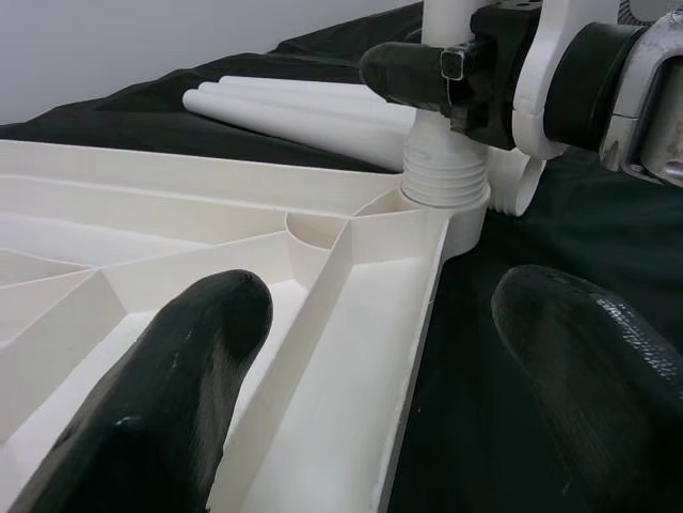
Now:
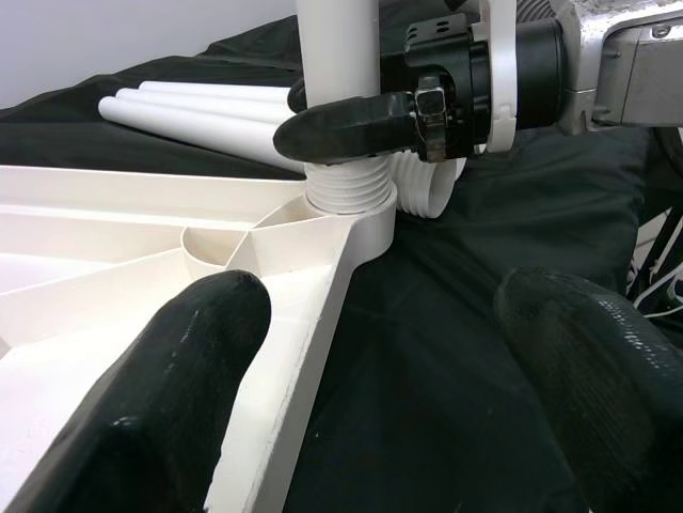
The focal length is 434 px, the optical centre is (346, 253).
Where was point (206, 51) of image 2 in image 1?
[276, 49]
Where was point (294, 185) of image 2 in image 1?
[389, 178]
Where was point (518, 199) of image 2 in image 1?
[603, 202]
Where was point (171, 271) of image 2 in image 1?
[272, 252]
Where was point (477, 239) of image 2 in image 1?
[565, 239]
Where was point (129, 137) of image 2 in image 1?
[215, 128]
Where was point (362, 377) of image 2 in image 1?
[457, 362]
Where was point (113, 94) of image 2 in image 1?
[196, 87]
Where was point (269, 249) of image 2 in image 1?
[363, 237]
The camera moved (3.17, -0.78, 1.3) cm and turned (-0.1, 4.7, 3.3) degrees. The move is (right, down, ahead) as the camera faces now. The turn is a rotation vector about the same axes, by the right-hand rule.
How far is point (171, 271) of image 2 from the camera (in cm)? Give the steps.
In image 1: (272, 252)
Lens distortion: small
Without the rotation = (272, 252) rotated by (0.1, -4.7, -3.3) degrees = (235, 257)
Parallax in x = 235 - 171 = 64 px
Pixels from centre = 235 - 346 = -111 px
Depth = (focal length * move right - pixels from centre * move ahead) / parallax = (434 * 3.17 - (-111) * 1.3) / 64 = (1375.78 - (-144.3)) / 64 = 1520.08 / 64 = 23.8 cm
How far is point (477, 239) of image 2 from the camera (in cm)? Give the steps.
In image 1: (565, 239)
Lens distortion: small
Without the rotation = (565, 239) rotated by (0.1, -4.7, -3.3) degrees = (521, 228)
Parallax in x = 521 - 477 = 44 px
Pixels from centre = 521 - 346 = 175 px
Depth = (focal length * move right - pixels from centre * move ahead) / parallax = (434 * 3.17 - 175 * 1.3) / 44 = (1375.78 - 227.5) / 44 = 1148.28 / 44 = 26.1 cm
